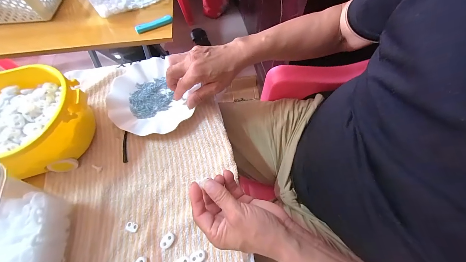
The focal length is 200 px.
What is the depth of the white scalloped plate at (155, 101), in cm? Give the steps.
Endpoints: (125, 131), (186, 92)
Physical size: about 15.1 cm
Size in the image = sqrt((186 - 125)^2 + (131 - 92)^2) = 72 px
Distance = focal length * physical size / size in the image = 200 * 15.1 / 72 = 41.9 cm
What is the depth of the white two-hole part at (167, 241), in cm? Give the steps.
Endpoints: (172, 232), (162, 249)
Physical size: about 2.9 cm
Size in the image = sqrt((172 - 162)^2 + (249 - 232)^2) = 20 px
Distance = focal length * physical size / size in the image = 200 * 2.9 / 20 = 29.0 cm
